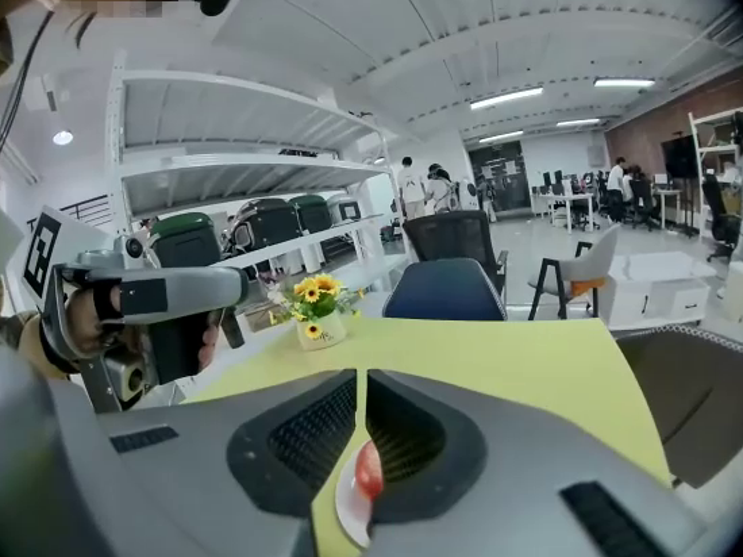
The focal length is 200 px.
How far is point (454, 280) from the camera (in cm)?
70.1
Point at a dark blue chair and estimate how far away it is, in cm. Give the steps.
Location: (445, 292)
Endpoints: (395, 287), (495, 290)
Size in the image = √((495 - 395)² + (290 - 287)²) = 100 px
Actual size ≈ 37.0 cm
Distance from the camera = focal length × actual size / size in the image = 200 × 37.0 / 100 = 74.0 cm
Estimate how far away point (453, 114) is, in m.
3.579
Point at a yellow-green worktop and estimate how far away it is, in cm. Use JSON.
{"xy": [499, 349], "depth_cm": 32.0}
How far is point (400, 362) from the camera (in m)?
0.372
